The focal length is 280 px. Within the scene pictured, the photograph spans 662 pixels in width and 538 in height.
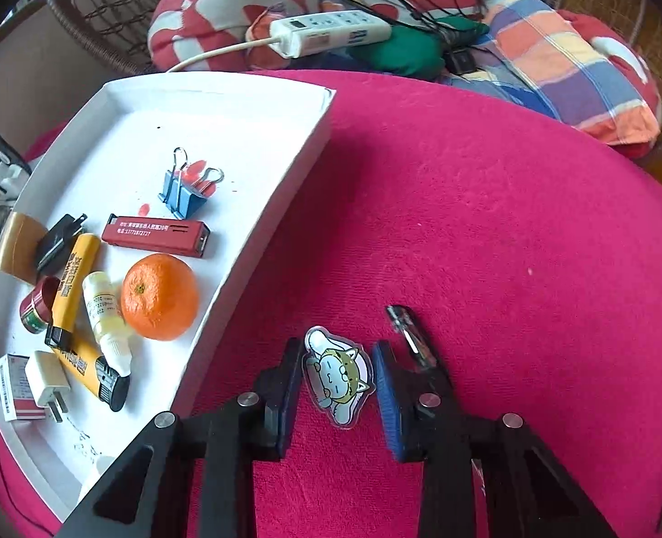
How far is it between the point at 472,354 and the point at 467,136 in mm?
151

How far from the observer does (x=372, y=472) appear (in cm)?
10.3

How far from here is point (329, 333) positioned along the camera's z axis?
0.118 m

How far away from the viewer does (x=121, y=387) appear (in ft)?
0.354

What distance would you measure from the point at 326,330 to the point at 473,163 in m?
0.144

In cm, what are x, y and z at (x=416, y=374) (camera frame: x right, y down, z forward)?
(3.1, 3.9, 9.4)

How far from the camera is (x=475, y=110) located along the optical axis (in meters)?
0.182

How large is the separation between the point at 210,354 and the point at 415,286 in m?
0.102

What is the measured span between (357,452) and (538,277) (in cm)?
13.8

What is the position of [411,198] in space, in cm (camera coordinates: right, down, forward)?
(4.6, -4.0, 15.1)

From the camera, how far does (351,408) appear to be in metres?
0.106

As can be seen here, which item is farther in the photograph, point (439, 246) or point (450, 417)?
point (439, 246)

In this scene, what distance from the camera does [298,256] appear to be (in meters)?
0.140

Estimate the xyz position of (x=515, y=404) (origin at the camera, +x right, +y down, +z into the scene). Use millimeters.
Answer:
(95, 69, 109)

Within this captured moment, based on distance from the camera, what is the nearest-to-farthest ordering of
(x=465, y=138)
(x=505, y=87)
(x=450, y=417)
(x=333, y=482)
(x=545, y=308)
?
(x=450, y=417) < (x=333, y=482) < (x=545, y=308) < (x=465, y=138) < (x=505, y=87)

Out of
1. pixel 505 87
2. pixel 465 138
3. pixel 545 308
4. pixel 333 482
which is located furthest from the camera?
pixel 505 87

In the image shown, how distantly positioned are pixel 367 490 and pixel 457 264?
0.122 meters

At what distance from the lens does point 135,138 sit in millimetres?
178

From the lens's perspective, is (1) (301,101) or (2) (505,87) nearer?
(1) (301,101)

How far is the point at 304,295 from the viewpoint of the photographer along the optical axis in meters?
0.133

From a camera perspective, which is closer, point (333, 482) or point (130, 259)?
point (333, 482)

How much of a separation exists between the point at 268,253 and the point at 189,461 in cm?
10.3

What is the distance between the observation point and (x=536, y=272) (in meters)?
0.133
